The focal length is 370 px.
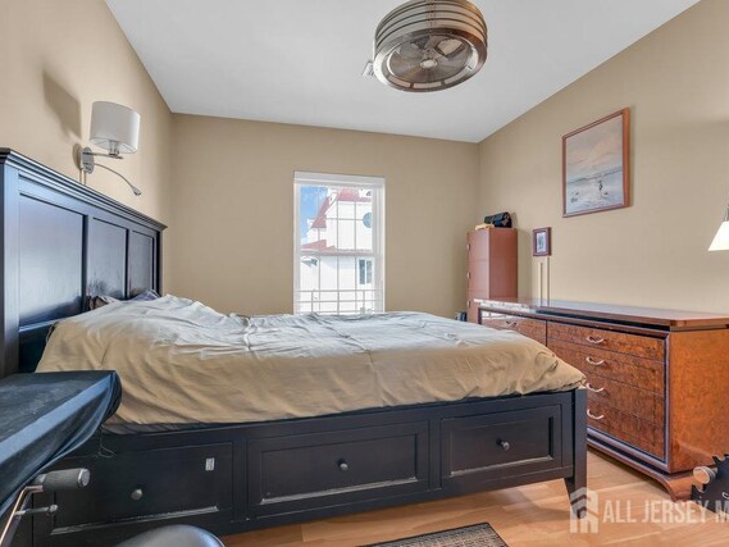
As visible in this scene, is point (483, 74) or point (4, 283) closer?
point (4, 283)

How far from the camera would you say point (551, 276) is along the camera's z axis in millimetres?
3445

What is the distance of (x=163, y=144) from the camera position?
11.2 feet

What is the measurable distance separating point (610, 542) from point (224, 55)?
363cm

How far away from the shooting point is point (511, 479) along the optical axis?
1.64m

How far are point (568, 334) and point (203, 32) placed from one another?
3.15 metres

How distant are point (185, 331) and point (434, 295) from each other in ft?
10.7

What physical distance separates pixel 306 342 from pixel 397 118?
9.71 ft

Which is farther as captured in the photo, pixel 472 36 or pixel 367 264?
pixel 367 264

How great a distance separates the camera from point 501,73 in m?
3.02

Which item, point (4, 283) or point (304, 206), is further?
point (304, 206)

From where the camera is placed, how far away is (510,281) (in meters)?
3.86

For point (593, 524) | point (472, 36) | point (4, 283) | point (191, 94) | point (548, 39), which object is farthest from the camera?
point (191, 94)

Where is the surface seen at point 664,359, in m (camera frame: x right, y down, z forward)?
(1.51, 0.43, 1.89)

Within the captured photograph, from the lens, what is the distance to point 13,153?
3.93ft

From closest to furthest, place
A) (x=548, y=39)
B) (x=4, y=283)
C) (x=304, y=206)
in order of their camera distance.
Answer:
(x=4, y=283)
(x=548, y=39)
(x=304, y=206)

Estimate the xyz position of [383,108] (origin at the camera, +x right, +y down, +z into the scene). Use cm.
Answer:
(18, -159, 360)

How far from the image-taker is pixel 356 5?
2248mm

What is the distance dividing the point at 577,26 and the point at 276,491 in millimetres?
3158

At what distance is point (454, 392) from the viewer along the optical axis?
156cm

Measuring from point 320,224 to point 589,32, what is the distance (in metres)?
2.80

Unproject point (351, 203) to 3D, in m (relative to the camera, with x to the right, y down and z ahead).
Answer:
(-0.15, -0.80, 4.22)

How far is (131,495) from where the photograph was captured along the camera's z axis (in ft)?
4.22
